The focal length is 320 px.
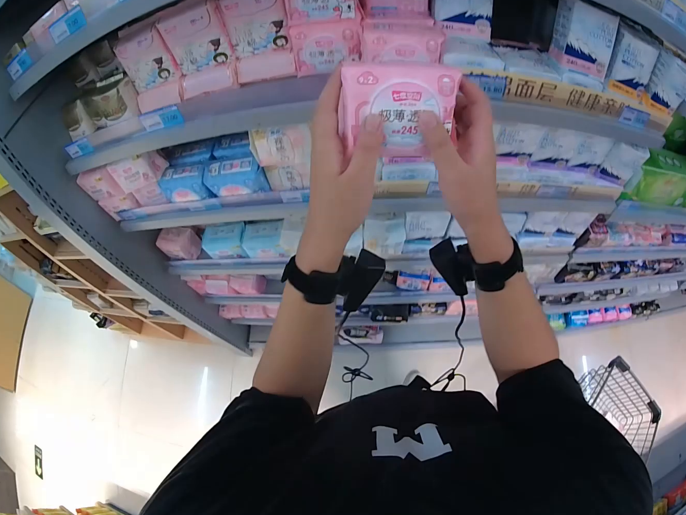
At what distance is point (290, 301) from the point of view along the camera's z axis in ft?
1.051

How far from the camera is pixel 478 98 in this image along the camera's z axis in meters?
0.244

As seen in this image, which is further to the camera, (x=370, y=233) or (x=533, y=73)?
(x=370, y=233)

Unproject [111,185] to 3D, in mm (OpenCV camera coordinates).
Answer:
(-474, -147, 508)

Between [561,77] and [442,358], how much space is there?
1.280m

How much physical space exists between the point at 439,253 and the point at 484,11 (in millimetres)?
375

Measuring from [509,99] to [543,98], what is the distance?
57 mm

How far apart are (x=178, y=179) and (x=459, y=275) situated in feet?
1.696

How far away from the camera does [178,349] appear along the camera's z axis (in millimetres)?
2547

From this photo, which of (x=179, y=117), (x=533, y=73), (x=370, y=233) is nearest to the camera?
(x=533, y=73)

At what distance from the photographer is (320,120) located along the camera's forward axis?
10.20 inches

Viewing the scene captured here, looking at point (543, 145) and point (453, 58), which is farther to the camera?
point (543, 145)

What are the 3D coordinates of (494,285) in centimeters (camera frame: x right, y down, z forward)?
(16.2, 3.0, 31.2)

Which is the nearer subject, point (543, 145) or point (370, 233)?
point (543, 145)

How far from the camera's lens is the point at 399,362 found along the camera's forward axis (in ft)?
4.600

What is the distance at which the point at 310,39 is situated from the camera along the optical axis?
36.3cm

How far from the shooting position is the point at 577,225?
63.9cm

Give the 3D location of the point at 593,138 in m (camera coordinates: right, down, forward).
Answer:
(0.459, -0.220, 0.416)

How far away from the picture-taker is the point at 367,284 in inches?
13.30

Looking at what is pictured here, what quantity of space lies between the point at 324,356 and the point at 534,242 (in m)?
0.629

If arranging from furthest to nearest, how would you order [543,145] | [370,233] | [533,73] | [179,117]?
[370,233] → [543,145] → [179,117] → [533,73]

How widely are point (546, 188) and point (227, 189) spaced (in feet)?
2.013

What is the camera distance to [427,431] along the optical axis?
29.7 cm
